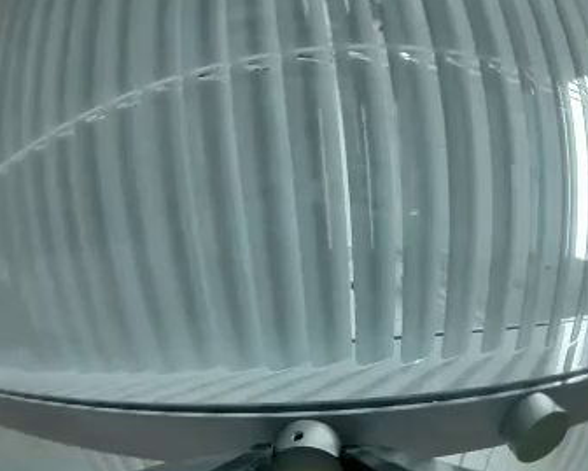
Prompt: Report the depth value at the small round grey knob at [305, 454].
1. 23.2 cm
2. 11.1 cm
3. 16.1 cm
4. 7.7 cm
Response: 4. 7.7 cm

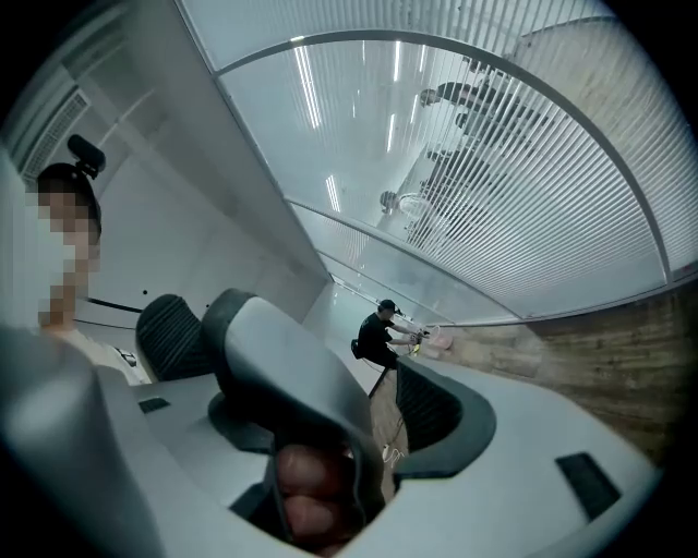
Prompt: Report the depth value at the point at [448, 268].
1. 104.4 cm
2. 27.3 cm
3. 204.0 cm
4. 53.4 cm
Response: 1. 104.4 cm

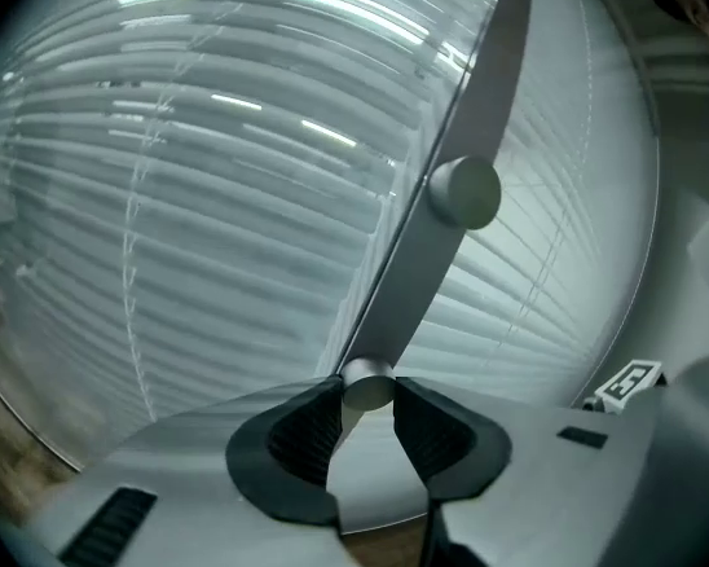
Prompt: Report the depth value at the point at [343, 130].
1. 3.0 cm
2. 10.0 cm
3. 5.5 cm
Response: 2. 10.0 cm

